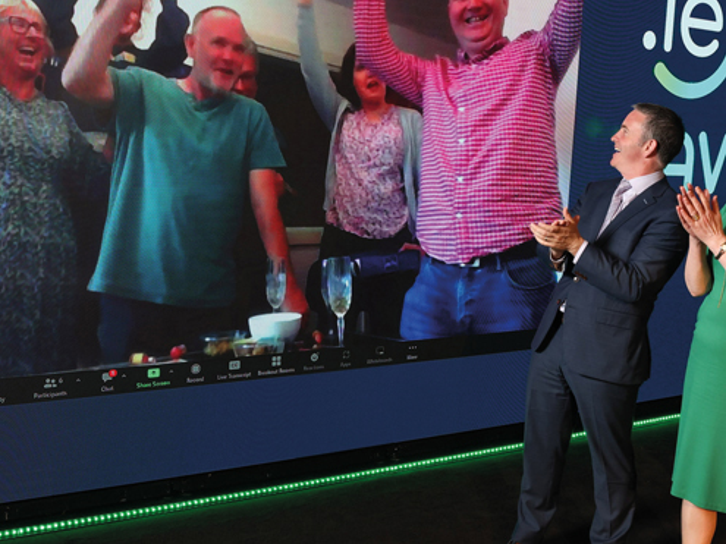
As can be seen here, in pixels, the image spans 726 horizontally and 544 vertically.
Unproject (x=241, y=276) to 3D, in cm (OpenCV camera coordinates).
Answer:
(-49, 2, 347)

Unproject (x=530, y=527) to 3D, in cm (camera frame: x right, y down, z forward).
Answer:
(59, 89, 289)

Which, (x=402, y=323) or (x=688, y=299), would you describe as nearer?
(x=402, y=323)

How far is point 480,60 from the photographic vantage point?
12.8ft

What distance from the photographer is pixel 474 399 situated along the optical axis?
409 cm

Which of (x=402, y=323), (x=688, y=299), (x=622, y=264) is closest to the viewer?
(x=622, y=264)

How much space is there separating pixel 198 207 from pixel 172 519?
1.22m

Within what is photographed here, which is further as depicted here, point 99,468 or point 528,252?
point 528,252

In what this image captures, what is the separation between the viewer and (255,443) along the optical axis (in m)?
3.60

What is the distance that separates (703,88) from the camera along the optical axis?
459cm

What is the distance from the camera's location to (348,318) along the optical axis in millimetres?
3720

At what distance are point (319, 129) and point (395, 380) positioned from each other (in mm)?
1199

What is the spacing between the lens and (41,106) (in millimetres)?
3027

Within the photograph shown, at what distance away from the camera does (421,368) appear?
393 cm

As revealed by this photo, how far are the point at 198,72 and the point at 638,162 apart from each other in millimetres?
1733

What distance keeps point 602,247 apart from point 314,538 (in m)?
1.53

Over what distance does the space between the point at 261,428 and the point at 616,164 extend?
187 cm

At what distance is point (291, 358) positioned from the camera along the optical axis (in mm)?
3614

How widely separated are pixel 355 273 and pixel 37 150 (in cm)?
137

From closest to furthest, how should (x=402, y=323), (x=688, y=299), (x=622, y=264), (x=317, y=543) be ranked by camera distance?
(x=622, y=264) < (x=317, y=543) < (x=402, y=323) < (x=688, y=299)

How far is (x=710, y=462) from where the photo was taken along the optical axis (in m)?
2.36

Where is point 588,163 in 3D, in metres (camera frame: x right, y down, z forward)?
(1.19, -0.57, 4.28)

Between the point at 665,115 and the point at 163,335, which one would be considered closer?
the point at 665,115
